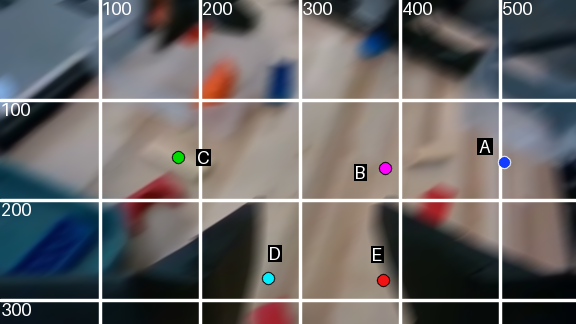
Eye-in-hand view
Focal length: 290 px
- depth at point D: 0.32 m
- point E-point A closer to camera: Point E
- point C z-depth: 0.35 m
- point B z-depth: 0.43 m
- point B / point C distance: 0.29 m
